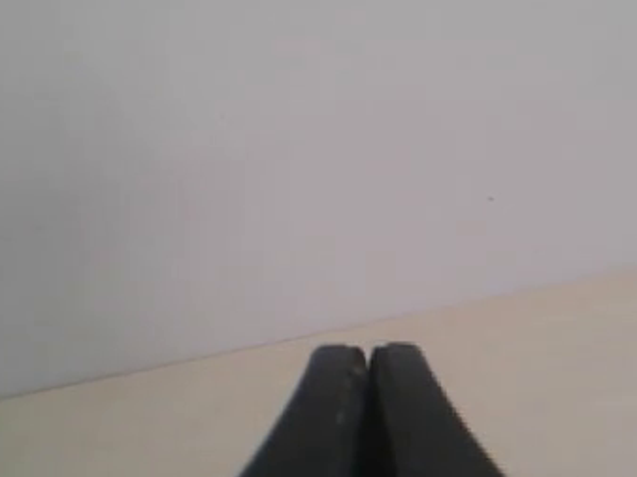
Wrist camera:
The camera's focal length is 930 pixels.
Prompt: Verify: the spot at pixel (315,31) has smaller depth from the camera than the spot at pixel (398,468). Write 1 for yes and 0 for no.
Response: 0

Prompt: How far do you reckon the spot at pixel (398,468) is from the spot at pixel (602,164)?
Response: 591 mm.

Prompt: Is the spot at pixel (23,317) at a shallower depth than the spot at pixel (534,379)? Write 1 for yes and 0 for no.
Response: 0

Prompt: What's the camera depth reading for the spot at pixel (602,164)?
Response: 643 mm.

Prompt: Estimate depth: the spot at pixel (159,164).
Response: 639 mm.

